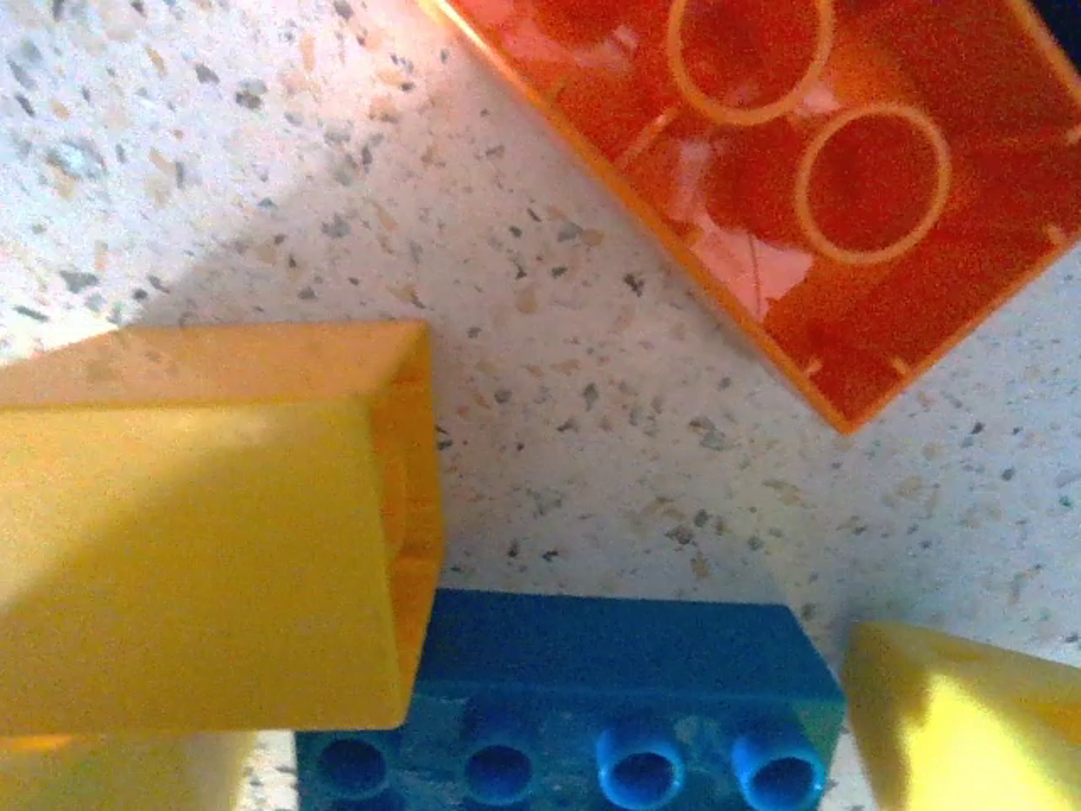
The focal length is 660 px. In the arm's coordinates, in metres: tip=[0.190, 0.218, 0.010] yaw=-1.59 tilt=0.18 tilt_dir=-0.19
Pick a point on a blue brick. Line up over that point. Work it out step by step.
Blue brick: pixel (592, 676)
Going straight down, the gripper lands at: (552, 657)
Error right in the image ≈ 0.005 m
Error up in the image ≈ 0.007 m (measured parallel to the ground, though from here the point appears below the landing spot)
Image right, in the arm's axes = (cos(yaw), sin(yaw)) = (cos(-1.59), sin(-1.59)) = (-0.019, -1.000)
Image up, in the arm's axes = (-sin(yaw), cos(yaw)) = (1.000, -0.019)
Move = error right * image right + error up * image up = 0.005 * (-0.019, -1.000) + 0.007 * (1.000, -0.019) = (0.007, -0.005) m
Goal = tip + move = (0.190, 0.218) + (0.007, -0.005) = (0.197, 0.213) m
Distance to move = sqrt(0.007^2 + (-0.005)^2) = 0.009 m
Lined up to begin with (within 0.02 m)? 0.009 < 0.02, so yes
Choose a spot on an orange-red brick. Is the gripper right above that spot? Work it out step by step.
Orange-red brick: pixel (760, 186)
Going straight down, the gripper lands at: (552, 657)
Error right in the image ≈ 0.021 m
Error up in the image ≈ 0.062 m
Image right, in the arm's axes = (cos(yaw), sin(yaw)) = (cos(-1.59), sin(-1.59)) = (-0.019, -1.000)
Image up, in the arm's axes = (-sin(yaw), cos(yaw)) = (1.000, -0.019)
Move = error right * image right + error up * image up = 0.021 * (-0.019, -1.000) + 0.062 * (1.000, -0.019) = (0.062, -0.022) m
Goal = tip + move = (0.190, 0.218) + (0.062, -0.022) = (0.252, 0.196) m
Distance to move = sqrt(0.062^2 + (-0.022)^2) = 0.066 m
Lined up (within 0.02 m)? 0.066 >= 0.02, so no
